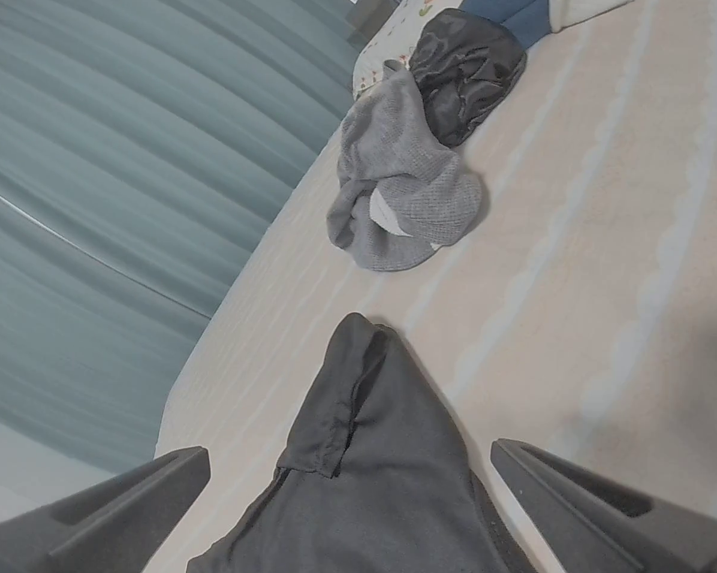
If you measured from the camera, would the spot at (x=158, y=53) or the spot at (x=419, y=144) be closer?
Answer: the spot at (x=419, y=144)
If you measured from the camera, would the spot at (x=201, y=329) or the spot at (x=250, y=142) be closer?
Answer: the spot at (x=250, y=142)
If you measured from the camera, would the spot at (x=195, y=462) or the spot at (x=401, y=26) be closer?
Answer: the spot at (x=195, y=462)
